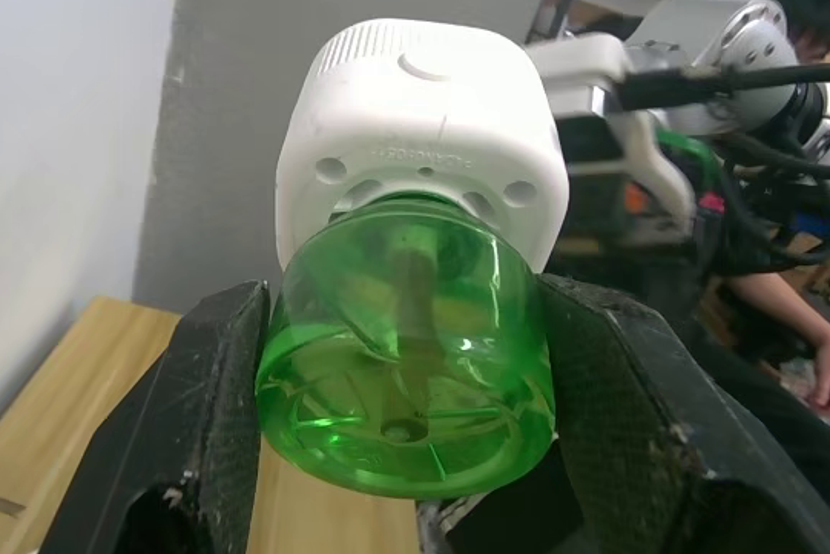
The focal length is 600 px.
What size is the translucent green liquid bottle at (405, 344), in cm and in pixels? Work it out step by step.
Real size ≈ 4.7 cm
Edge pixels: (405, 197), (405, 496)
Apparent size = 496 − 197 = 299 px
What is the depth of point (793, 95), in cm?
27.7
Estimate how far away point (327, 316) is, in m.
0.08
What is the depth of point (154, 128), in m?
0.67
